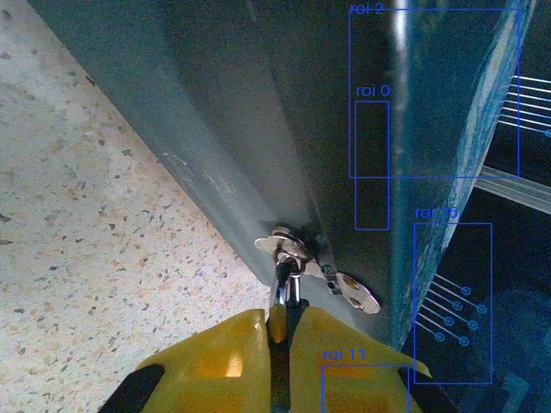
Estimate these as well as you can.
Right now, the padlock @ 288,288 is 1.1 centimeters from the gripper tips.
